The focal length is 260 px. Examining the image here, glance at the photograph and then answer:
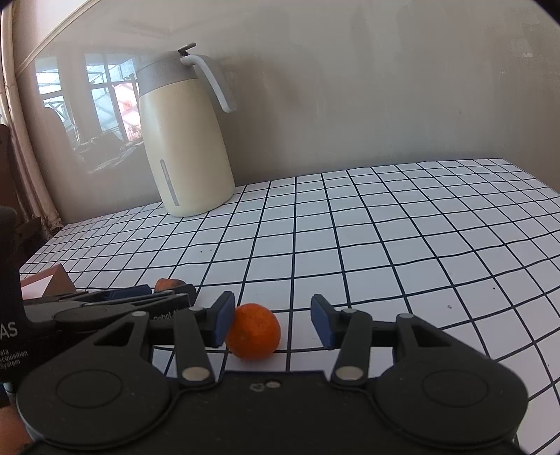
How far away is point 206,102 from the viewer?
1.178 ft

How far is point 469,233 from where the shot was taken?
0.229 m

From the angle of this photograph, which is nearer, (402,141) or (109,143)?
(402,141)

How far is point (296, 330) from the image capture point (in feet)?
0.611

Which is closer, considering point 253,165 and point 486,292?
point 486,292

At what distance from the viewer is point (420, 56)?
0.344 m

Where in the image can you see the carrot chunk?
(167, 284)

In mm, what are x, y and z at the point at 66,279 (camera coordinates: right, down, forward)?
(-279, 56, 266)

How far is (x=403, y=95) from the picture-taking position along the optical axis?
39.1 centimetres

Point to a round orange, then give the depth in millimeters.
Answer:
(253, 331), 135 millimeters

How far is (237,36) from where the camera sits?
0.368 meters

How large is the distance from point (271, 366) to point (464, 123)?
557 mm

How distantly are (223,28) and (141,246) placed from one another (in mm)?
411

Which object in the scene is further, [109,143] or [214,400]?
[109,143]

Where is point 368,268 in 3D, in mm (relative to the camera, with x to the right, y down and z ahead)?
(86, 28, 227)

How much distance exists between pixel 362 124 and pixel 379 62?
5.08 inches

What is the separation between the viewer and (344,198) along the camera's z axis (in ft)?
1.164

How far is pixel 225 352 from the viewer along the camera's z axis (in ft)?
0.589

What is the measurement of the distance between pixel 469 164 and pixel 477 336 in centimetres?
40.4
